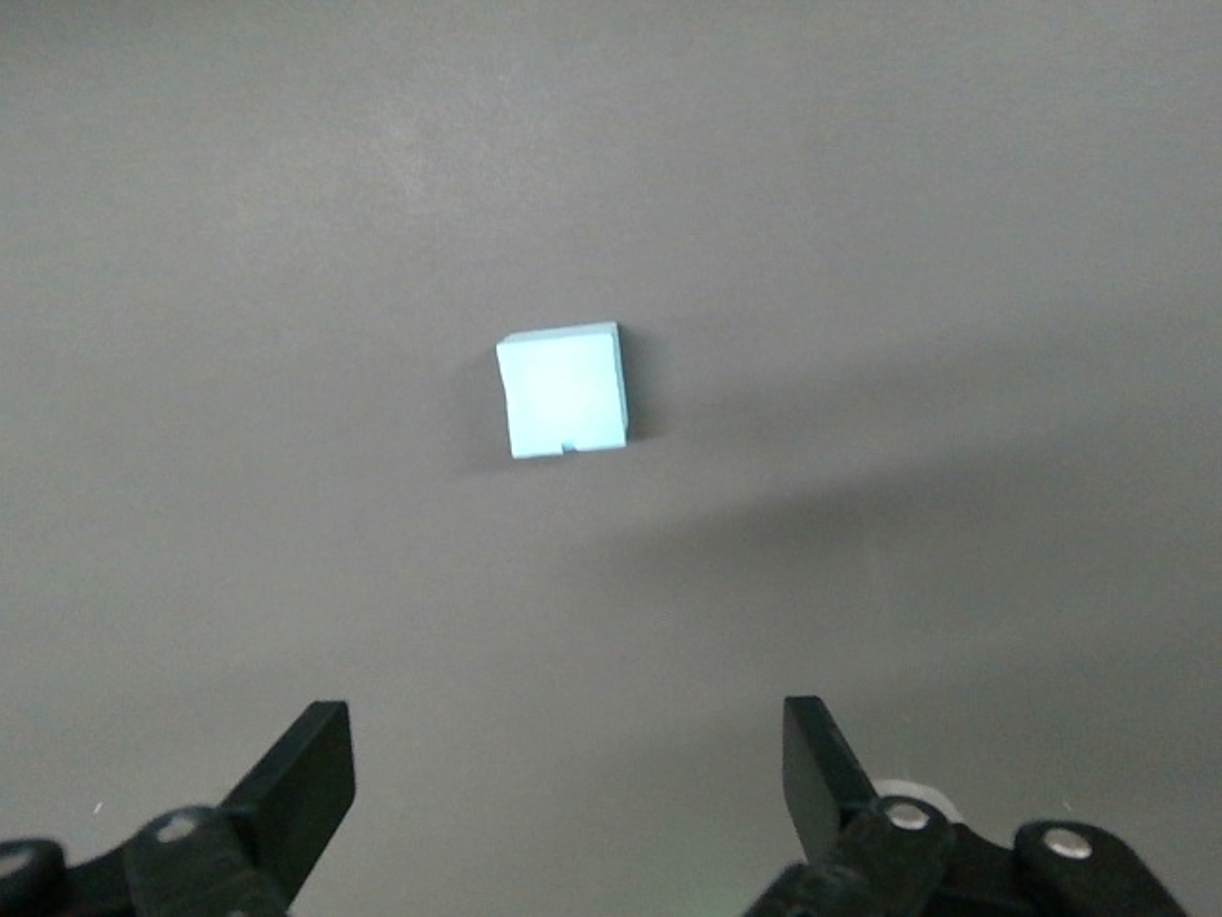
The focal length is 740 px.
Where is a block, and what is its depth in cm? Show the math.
Pixel: (562, 373)
Opposite edges: (556, 330), (571, 451)
Apparent span = sqrt((571 - 556)^2 + (451 - 330)^2) = 122 px
True span: about 6.2 cm
Distance = focal length * true span / apparent span = 740 * 6.2 / 122 = 37.6 cm
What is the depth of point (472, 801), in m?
0.506
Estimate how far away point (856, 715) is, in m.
0.481
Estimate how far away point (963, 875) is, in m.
0.099
